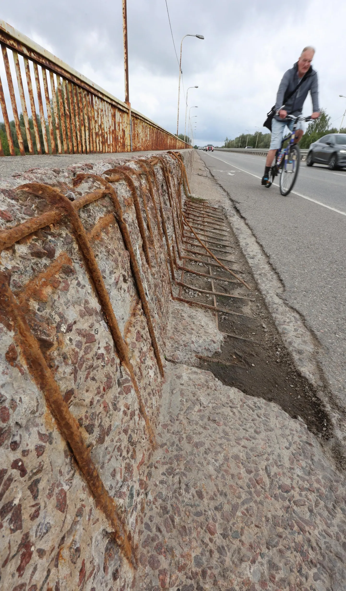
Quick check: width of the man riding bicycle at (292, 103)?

approximately 0.50 m

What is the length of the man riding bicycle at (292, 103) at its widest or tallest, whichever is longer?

approximately 1.65 m

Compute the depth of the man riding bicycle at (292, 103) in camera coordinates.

approximately 3.98 m

